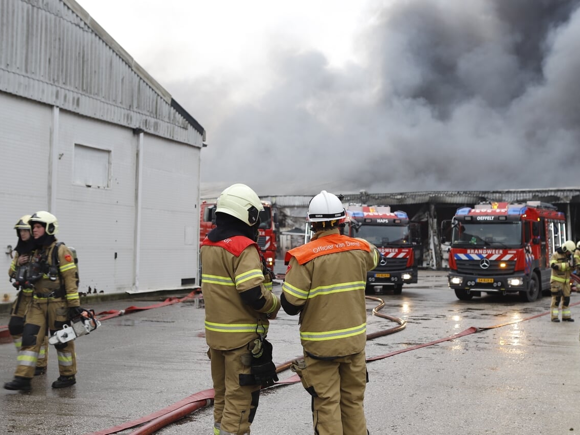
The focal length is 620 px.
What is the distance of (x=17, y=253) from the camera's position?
20.6ft

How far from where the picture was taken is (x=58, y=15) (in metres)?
14.0

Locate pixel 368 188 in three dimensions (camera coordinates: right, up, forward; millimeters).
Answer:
(4367, 1635, 34550)

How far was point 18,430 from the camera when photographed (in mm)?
4539

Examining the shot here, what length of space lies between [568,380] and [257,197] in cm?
418

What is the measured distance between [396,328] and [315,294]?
6.46 m

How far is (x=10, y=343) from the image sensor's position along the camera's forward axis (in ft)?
28.6

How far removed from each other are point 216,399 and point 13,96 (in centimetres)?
1107

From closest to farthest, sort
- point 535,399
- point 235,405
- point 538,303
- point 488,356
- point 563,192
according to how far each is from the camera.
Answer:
point 235,405, point 535,399, point 488,356, point 538,303, point 563,192

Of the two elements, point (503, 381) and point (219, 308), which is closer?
point (219, 308)

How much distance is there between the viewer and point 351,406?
364 cm

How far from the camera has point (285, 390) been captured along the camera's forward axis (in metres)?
5.79

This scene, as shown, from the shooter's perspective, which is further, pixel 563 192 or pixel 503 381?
pixel 563 192

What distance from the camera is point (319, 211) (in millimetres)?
3773

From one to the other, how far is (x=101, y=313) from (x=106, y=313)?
12 centimetres

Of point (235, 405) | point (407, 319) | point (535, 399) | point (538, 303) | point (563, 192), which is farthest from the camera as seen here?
point (563, 192)

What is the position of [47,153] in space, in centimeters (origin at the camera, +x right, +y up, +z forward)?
(-523, 138, 1366)

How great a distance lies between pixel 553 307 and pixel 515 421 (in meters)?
7.24

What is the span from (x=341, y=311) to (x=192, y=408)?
6.47 feet

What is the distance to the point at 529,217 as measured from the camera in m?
15.6

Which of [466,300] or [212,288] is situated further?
[466,300]

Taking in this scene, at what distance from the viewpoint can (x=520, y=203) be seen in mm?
16441

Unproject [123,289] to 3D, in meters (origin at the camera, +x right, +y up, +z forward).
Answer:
(-4.17, -1.81, 15.75)
